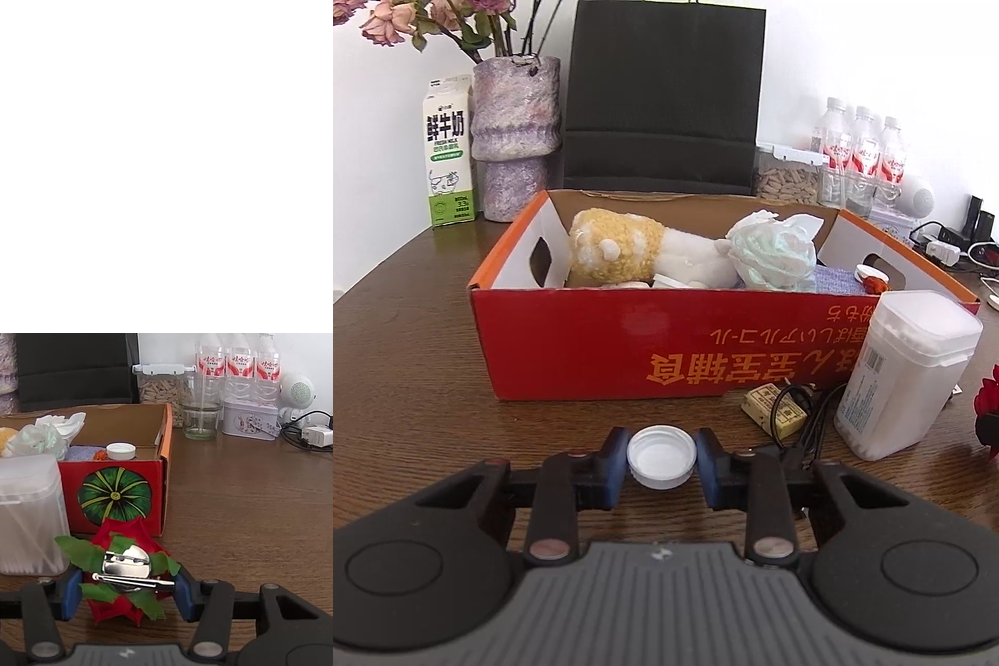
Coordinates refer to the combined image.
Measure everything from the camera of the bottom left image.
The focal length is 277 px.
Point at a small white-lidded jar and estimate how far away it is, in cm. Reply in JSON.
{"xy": [121, 451], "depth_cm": 27.9}
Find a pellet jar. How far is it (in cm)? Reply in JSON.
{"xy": [161, 391], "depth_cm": 49.8}
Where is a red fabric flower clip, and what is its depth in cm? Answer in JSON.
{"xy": [127, 568], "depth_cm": 12.9}
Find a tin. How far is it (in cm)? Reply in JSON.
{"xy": [249, 419], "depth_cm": 45.9}
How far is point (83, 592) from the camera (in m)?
0.117
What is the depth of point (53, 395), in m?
0.541
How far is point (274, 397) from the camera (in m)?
0.502
